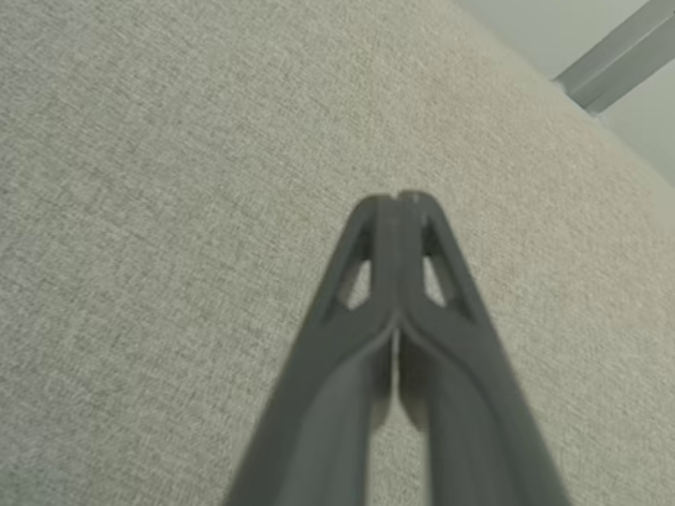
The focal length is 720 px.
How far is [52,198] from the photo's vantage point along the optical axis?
196 millimetres

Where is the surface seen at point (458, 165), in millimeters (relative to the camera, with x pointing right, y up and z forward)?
(54, 39, 314)

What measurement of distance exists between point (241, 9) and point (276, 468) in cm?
25.0

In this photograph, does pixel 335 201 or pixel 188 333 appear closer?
pixel 188 333

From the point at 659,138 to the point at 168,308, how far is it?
2.556 ft

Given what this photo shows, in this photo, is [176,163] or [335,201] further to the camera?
[335,201]

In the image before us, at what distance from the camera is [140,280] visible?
200mm

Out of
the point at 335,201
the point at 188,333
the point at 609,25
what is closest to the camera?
the point at 188,333

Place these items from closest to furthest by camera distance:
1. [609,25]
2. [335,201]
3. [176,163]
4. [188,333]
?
[188,333] → [176,163] → [335,201] → [609,25]

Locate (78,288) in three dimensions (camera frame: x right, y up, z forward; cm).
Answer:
(-6.7, -0.9, 19.0)

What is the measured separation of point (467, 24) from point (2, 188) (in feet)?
1.042

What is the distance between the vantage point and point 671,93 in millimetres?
786

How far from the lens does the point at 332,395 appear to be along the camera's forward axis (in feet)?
0.233

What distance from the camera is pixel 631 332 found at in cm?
32.9

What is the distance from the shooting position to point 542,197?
34.5 cm

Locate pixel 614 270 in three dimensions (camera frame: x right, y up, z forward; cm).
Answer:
(13.7, -0.9, 35.0)

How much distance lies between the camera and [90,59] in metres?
0.225

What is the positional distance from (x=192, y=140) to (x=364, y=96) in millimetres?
93

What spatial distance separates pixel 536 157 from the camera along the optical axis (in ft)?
1.197

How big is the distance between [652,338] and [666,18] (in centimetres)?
52.0

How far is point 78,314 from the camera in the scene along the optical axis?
0.187 m

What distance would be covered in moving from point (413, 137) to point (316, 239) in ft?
0.286
